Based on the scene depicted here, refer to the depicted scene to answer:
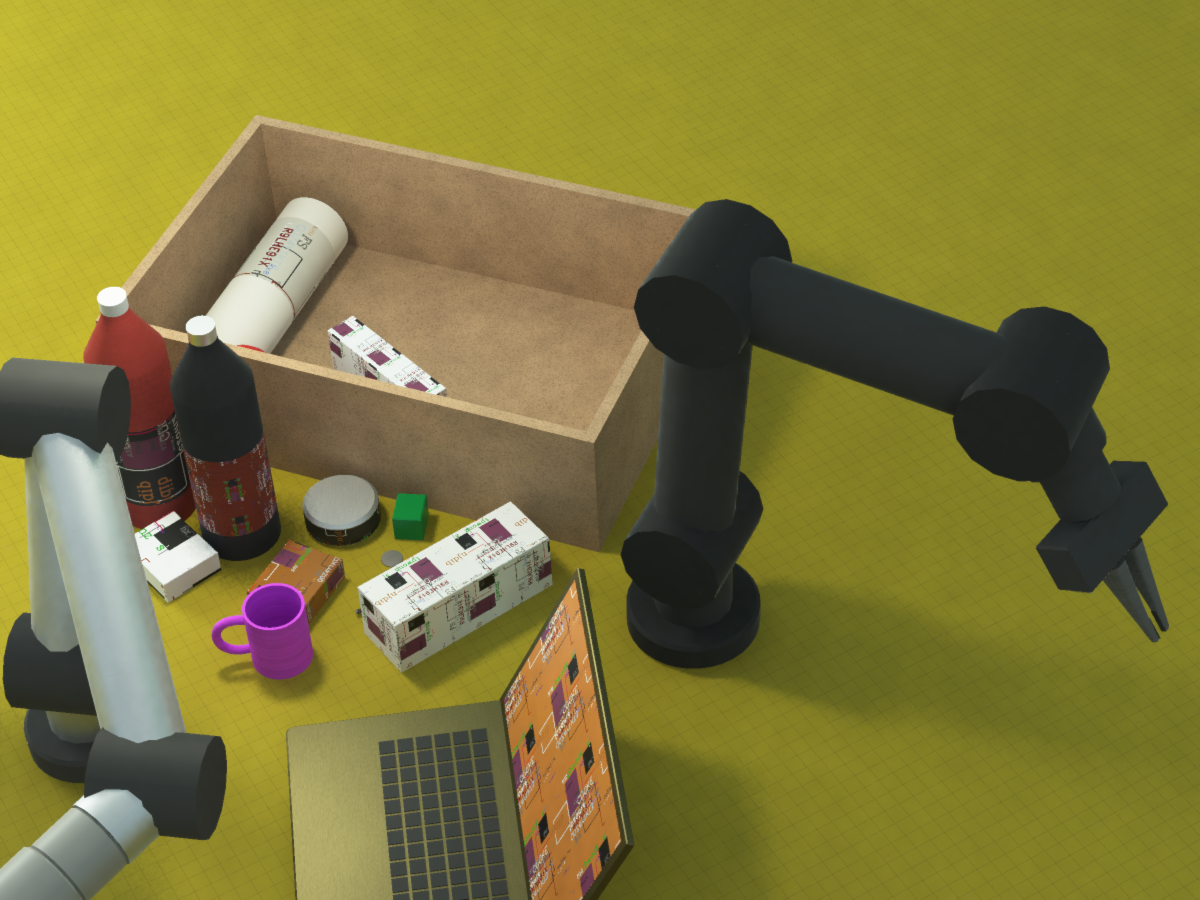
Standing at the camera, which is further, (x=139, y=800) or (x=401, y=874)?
(x=401, y=874)

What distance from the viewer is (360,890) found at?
2358mm

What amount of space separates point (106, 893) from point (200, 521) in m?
0.464

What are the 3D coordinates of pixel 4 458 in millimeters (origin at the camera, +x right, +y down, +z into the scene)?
(-691, 10, 2816)

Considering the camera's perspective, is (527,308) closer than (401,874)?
No

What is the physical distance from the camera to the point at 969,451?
2194 millimetres

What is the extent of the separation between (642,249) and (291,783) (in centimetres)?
80.5

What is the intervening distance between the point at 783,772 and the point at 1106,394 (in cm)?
67.6

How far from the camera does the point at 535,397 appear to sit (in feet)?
9.366

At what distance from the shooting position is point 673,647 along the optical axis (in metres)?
2.536

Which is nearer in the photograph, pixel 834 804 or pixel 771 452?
pixel 834 804

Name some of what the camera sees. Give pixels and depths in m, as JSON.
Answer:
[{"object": "box", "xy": [304, 574], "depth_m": 2.630}, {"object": "bottle", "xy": [224, 446], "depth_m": 2.565}]

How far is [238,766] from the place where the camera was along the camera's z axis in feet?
8.155

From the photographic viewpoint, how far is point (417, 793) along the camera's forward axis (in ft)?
7.996

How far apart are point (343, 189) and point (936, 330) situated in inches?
41.29

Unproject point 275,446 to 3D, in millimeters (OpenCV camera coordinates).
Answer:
(-369, -4, 2762)

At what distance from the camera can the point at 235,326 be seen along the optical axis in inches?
111.72

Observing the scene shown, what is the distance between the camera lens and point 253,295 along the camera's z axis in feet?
9.416
